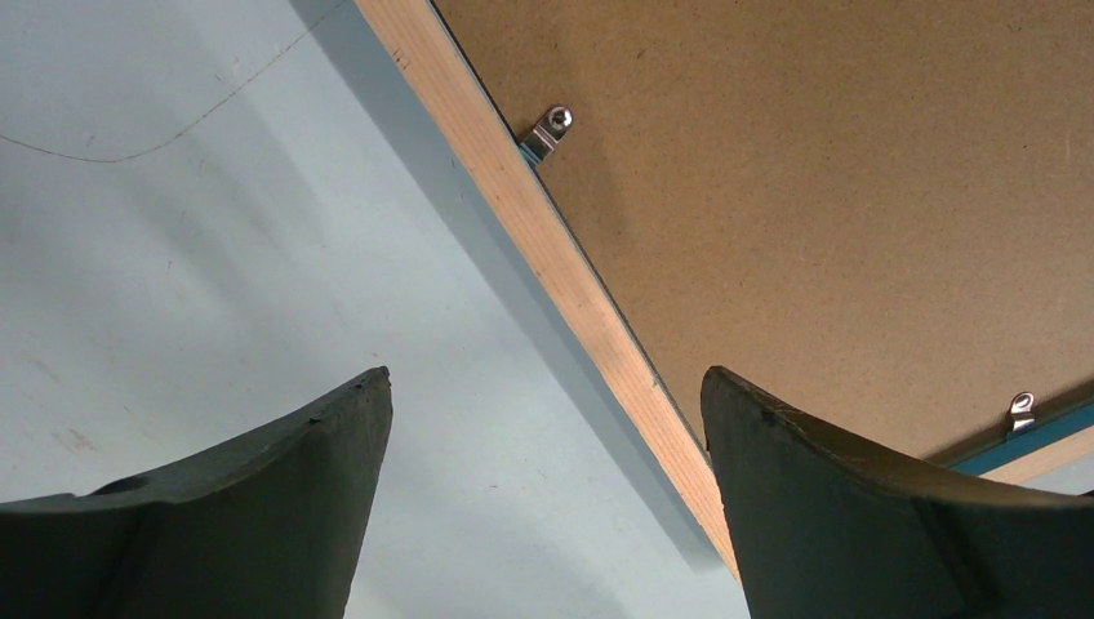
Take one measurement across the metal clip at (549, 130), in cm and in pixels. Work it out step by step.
True span ≈ 1.8 cm
Edge pixels: (525, 159), (568, 109)
Span in pixels = sqrt((568 - 525)^2 + (159 - 109)^2) = 66 px
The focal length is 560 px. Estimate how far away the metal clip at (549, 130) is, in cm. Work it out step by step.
Depth = focal length * true span / span in pixels = 560 * 1.8 / 66 = 15.3 cm
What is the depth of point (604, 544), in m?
0.24
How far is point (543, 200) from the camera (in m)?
0.16
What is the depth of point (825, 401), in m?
0.21
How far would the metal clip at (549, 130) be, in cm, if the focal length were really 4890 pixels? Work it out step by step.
Depth = focal length * true span / span in pixels = 4890 * 1.8 / 66 = 133.4 cm
